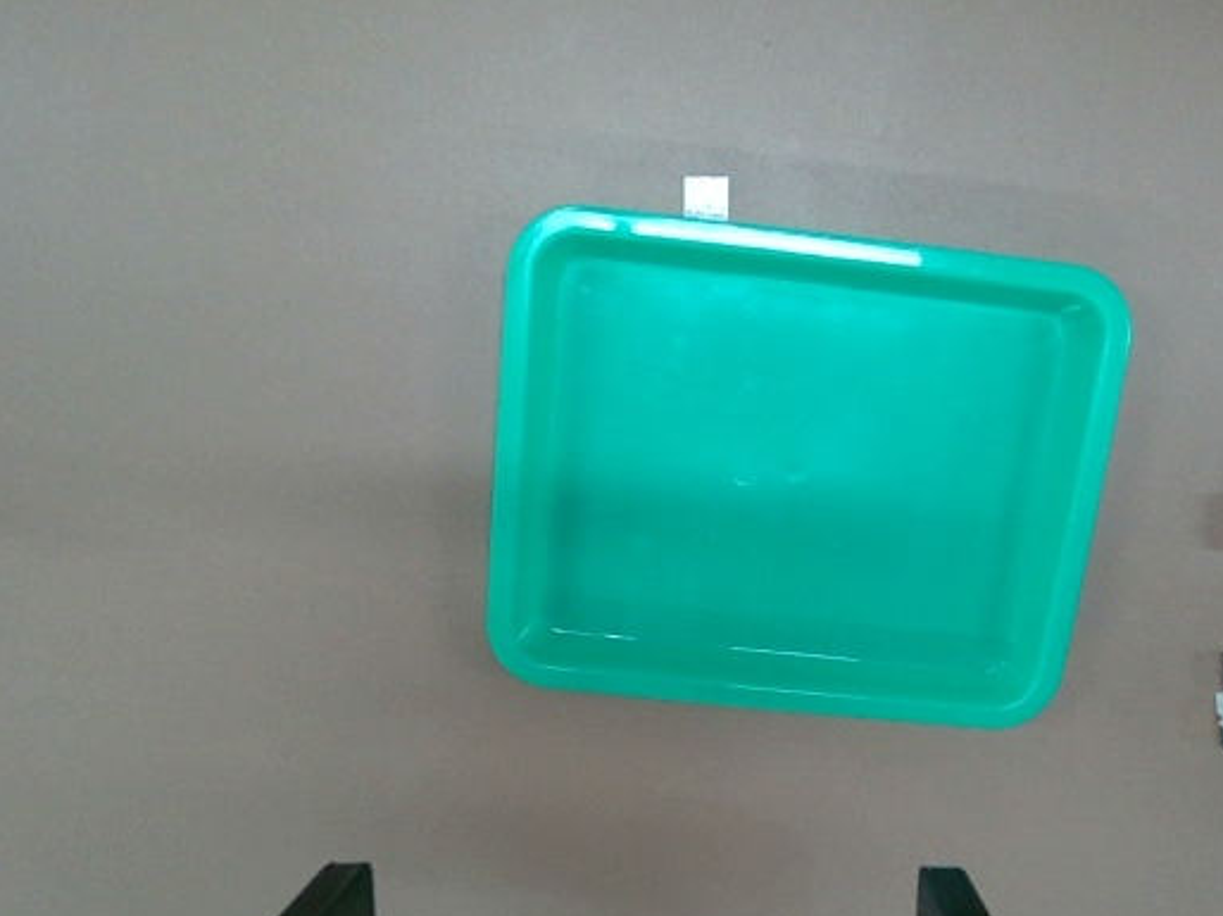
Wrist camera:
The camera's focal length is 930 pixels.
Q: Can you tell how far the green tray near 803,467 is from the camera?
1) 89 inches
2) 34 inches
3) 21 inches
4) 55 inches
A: 3
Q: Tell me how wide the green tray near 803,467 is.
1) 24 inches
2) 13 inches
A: 2
